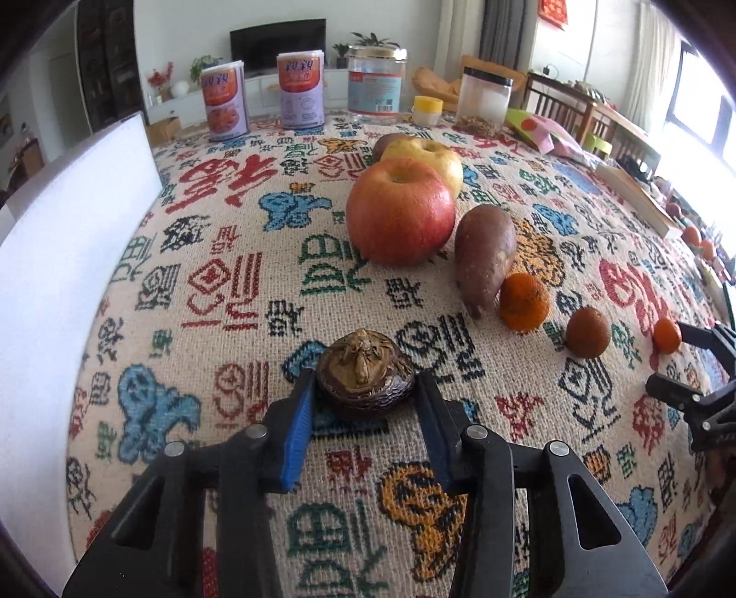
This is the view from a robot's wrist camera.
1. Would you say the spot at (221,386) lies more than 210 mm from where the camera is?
nope
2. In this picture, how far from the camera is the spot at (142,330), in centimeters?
13.7 cm
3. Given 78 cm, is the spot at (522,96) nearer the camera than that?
nope
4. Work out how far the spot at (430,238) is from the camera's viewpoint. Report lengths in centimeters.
14.8 cm
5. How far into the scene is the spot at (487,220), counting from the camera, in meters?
0.152 m
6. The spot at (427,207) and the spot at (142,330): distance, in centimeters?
18.4 cm
